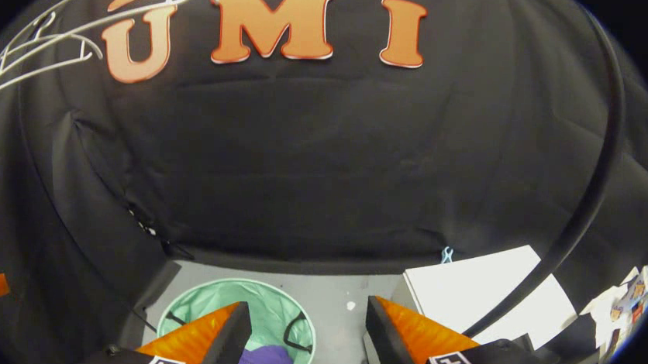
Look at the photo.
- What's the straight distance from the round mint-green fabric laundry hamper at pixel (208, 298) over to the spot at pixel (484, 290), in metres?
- 0.776 m
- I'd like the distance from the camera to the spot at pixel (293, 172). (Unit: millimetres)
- 871 mm
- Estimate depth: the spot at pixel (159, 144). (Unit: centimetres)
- 75.2 cm
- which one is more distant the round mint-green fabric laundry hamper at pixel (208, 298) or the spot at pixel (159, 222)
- the spot at pixel (159, 222)
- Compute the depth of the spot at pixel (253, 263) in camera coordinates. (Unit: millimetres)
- 1139 mm
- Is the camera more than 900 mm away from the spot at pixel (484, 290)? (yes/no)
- no
